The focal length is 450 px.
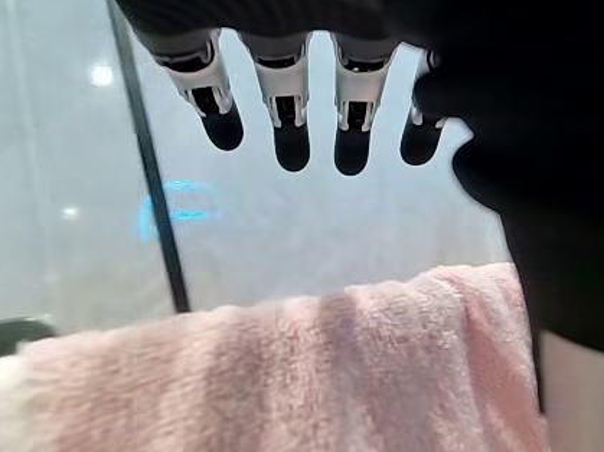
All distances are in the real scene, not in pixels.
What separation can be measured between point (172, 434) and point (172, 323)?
1.37 inches

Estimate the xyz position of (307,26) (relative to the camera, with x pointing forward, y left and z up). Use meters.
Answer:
(0.088, -0.001, 0.038)

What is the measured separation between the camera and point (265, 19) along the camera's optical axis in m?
0.086

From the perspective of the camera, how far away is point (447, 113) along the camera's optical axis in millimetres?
64

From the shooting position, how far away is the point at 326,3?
7.8 cm

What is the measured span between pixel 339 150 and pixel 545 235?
0.396 ft

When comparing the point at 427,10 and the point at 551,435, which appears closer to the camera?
the point at 427,10

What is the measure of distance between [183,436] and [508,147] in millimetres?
136

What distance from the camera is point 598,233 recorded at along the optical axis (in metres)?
0.052

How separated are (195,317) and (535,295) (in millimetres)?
116

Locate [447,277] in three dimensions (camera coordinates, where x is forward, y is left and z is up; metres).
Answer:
(0.197, -0.065, -0.023)

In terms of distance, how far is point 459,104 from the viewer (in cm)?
5.9

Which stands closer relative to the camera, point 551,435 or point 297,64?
point 551,435

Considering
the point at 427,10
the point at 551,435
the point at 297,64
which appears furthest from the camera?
the point at 297,64

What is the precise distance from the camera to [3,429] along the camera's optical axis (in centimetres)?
13.2

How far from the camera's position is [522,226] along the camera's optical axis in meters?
0.059

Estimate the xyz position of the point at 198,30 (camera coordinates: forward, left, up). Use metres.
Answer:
(0.096, 0.021, 0.041)

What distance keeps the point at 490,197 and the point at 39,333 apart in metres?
0.172

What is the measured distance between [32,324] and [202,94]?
10.8 cm

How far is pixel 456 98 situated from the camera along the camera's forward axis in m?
0.059

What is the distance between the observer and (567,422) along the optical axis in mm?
74

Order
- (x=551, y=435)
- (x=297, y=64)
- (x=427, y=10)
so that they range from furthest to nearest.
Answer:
1. (x=297, y=64)
2. (x=551, y=435)
3. (x=427, y=10)
